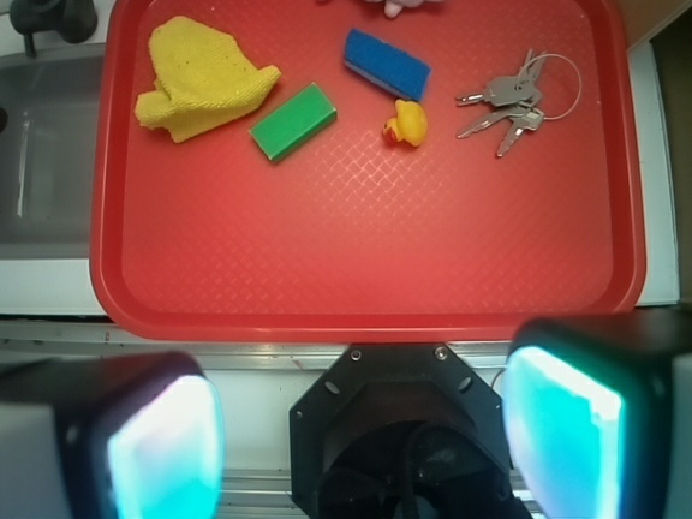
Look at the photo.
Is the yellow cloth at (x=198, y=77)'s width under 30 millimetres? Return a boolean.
false
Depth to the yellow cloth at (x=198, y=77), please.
269 millimetres
